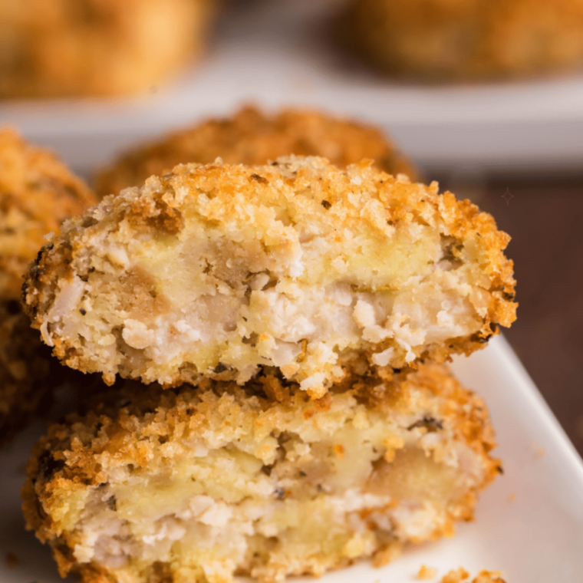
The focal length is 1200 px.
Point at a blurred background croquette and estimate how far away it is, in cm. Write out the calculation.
Position in the image: (256, 146)
Opposite edges: (97, 176), (387, 136)
Size in pixels = √((387 − 97)² + (176 − 136)²) = 293 px
Physical size ≈ 5.6 cm
Depth = focal length × physical size ÷ size in pixels = 1200 × 5.6 ÷ 293 = 22.9 cm
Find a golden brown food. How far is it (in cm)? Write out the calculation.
Position in the image: (272, 275)
Opposite edges: (27, 287), (510, 264)
Size in pixels = √((510 − 27)² + (287 − 264)²) = 484 px
Physical size ≈ 5.9 cm
Depth = focal length × physical size ÷ size in pixels = 1200 × 5.9 ÷ 484 = 14.6 cm
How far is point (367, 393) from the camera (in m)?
0.160
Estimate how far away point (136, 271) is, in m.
0.144
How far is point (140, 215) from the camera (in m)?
0.143
